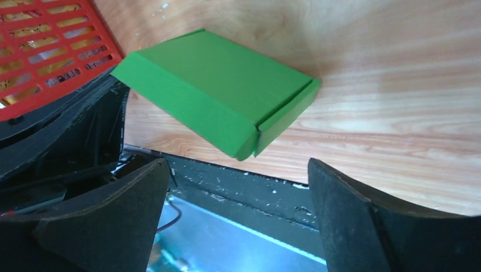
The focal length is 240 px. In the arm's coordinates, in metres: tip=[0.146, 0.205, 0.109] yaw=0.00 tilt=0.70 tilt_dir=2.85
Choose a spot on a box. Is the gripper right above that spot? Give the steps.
Box: at (234, 94)
Spot straight below the gripper: (237, 156)
Error right in the image ≈ -0.021 m
Error up in the image ≈ 0.026 m
Image right, in the arm's axes = (cos(yaw), sin(yaw)) = (cos(0.00), sin(0.00)) = (1.000, 0.000)
Image up, in the arm's axes = (-sin(yaw), cos(yaw)) = (0.000, 1.000)
Move = error right × image right + error up × image up = -0.021 × (1.000, 0.000) + 0.026 × (0.000, 1.000) = (-0.021, 0.026) m
New position = tip + move = (0.146, 0.205) + (-0.021, 0.026) = (0.125, 0.231) m
Distance to move = √((-0.021)² + 0.026²) = 0.033 m
Lined up (within 0.02 m)? 0.033 ≥ 0.02, so no
